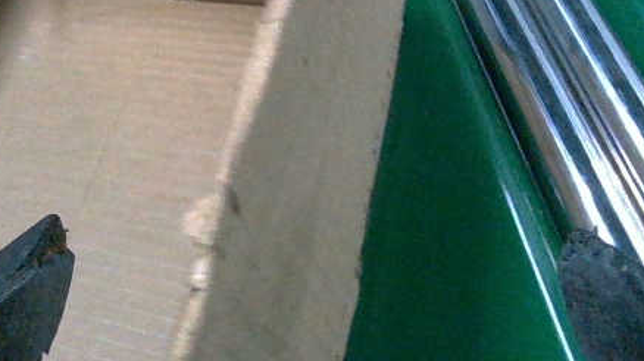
### Along the gripper's pointing direction, would the box lie beyond a 19 centimeters advance? Yes or no?
Yes.

### Sideways, where's the box compared to the fingertips?
Left: 17.4 centimeters.

